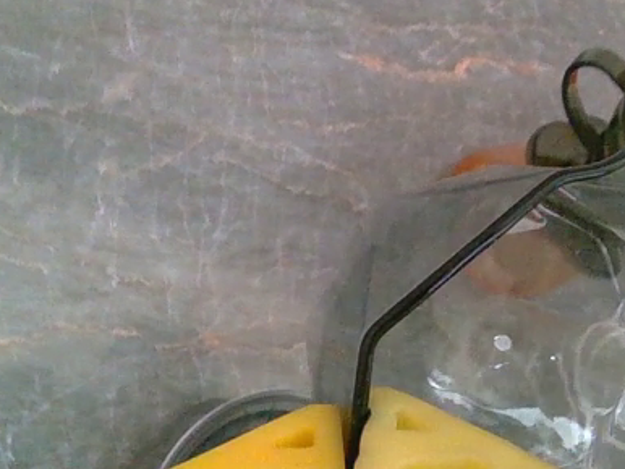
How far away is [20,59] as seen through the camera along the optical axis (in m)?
0.33

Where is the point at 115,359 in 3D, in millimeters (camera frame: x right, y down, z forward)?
(-96, 61, 322)

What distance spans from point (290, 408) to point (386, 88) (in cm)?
21.4

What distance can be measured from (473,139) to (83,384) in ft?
0.96

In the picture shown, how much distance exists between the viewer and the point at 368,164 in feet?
1.32

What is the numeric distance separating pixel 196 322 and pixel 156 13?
0.18m

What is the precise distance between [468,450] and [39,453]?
10.93 inches

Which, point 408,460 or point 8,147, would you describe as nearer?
point 408,460

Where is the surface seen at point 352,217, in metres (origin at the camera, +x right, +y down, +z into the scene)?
(0.025, -0.011, 0.391)

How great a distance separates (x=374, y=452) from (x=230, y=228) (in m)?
0.29

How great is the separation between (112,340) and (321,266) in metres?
0.12

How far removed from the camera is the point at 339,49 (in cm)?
41.3

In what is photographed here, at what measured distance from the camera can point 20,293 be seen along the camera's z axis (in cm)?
31.1

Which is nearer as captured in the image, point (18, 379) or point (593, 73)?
point (18, 379)

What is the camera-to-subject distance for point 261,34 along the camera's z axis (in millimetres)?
392

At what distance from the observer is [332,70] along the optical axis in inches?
16.04

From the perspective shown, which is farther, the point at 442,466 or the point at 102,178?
the point at 102,178

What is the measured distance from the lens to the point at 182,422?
328 millimetres

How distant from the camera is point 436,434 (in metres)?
0.08

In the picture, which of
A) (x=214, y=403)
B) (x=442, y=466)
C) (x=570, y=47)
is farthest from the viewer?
(x=570, y=47)

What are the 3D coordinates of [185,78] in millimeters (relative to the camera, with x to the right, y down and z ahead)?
(-73, -90, 366)

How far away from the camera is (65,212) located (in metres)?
0.33

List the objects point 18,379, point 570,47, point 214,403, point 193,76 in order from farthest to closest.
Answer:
point 570,47, point 193,76, point 214,403, point 18,379
